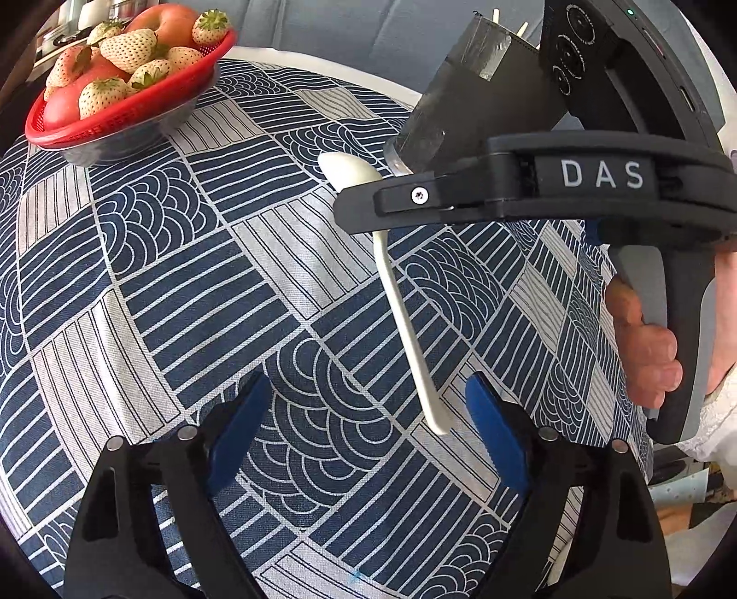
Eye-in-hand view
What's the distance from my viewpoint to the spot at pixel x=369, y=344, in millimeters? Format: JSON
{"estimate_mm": 148}
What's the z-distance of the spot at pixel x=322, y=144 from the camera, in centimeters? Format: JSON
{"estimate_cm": 20.8}
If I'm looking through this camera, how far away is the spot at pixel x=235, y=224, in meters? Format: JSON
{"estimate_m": 0.147}
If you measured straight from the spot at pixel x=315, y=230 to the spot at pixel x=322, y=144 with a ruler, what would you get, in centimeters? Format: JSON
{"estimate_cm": 9.7}
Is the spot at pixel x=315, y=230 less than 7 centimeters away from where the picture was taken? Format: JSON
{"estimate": false}
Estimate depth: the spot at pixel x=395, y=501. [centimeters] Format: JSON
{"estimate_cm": 11.3}
